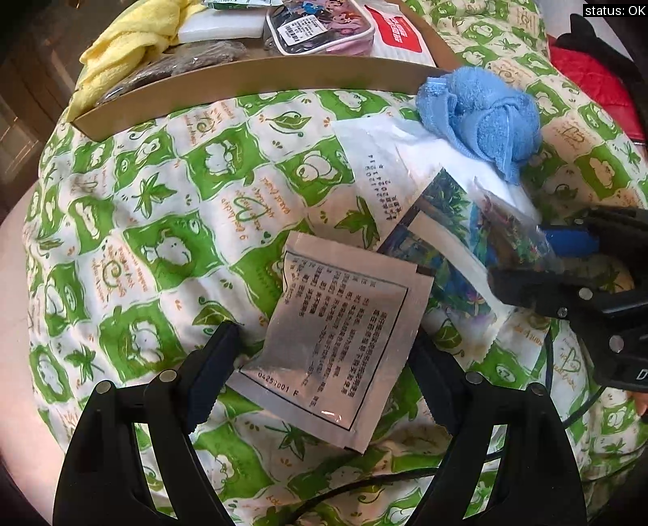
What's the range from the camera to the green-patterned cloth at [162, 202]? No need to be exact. 97mm
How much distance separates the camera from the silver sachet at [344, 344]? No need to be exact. 82mm
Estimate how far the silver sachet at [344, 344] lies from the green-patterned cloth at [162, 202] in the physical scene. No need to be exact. 100mm
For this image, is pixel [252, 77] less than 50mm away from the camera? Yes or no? no
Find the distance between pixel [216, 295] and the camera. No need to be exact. 94mm
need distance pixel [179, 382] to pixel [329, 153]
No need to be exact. 110mm
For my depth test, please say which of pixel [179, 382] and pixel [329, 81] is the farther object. pixel [329, 81]
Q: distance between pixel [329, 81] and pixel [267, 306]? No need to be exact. 113mm
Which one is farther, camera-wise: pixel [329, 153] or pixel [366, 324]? pixel [329, 153]
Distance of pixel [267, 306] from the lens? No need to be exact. 95mm
